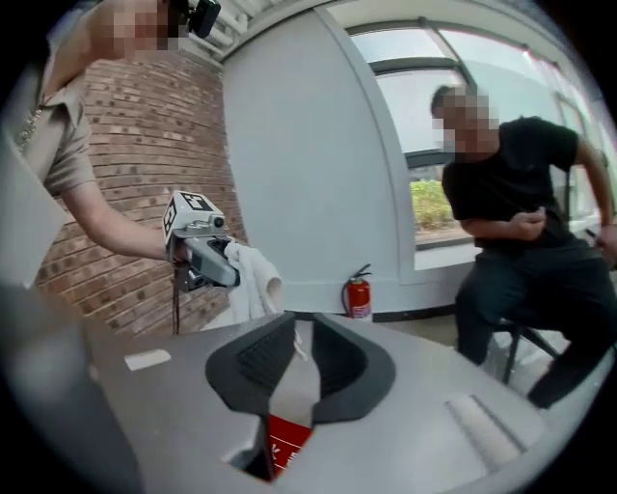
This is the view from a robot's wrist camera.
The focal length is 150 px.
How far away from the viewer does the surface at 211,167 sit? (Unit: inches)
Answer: 33.6 inches
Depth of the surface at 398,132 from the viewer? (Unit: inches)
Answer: 31.1 inches
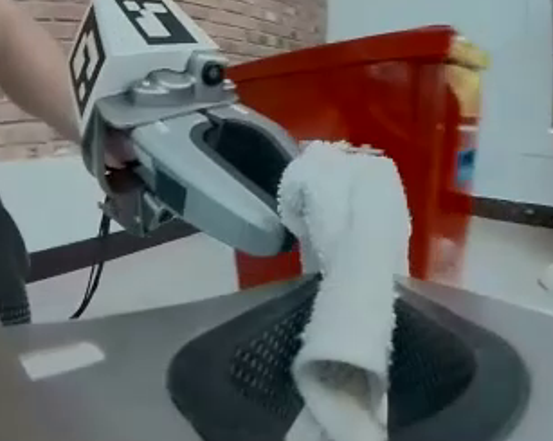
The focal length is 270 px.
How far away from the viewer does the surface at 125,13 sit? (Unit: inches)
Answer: 5.2 inches
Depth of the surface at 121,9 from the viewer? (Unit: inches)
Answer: 5.2 inches
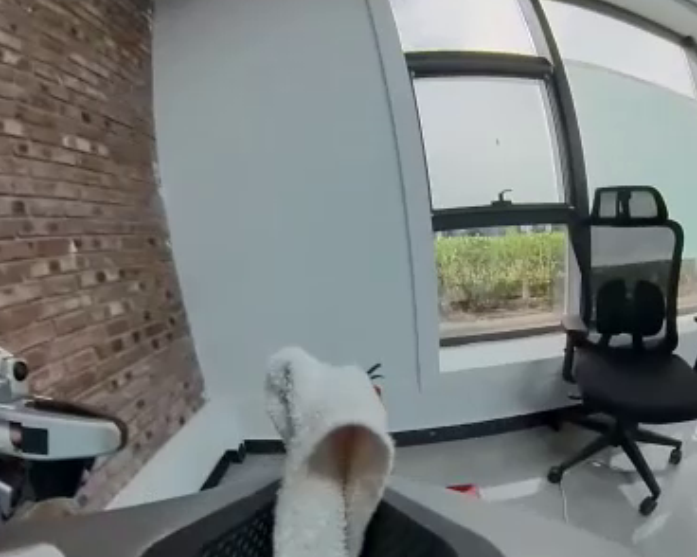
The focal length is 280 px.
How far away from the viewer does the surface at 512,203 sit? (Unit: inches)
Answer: 55.5 inches
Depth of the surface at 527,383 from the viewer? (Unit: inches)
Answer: 46.2 inches
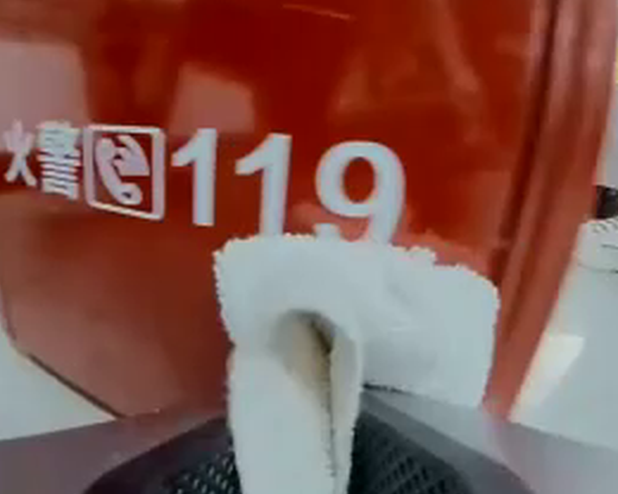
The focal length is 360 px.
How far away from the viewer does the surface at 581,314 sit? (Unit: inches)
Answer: 15.0 inches
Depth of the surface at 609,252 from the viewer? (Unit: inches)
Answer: 19.5 inches
